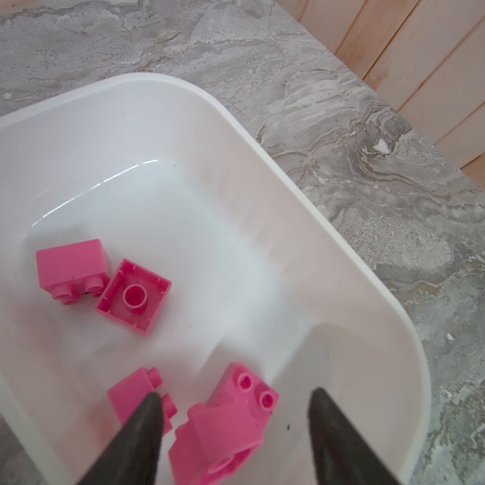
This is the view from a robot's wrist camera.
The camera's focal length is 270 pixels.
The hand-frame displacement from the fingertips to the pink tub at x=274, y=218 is 1.2 in to the right, 0.9 in up and 4.5 in forward.
